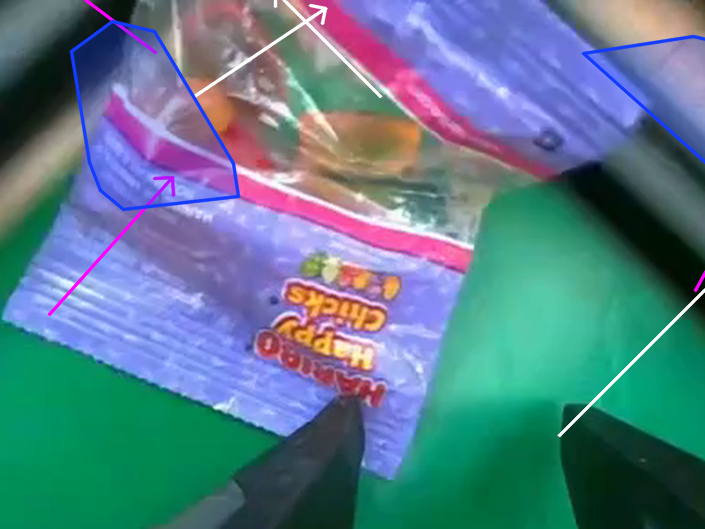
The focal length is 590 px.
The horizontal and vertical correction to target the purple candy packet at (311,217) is 1.1 in to the left and 1.5 in up.
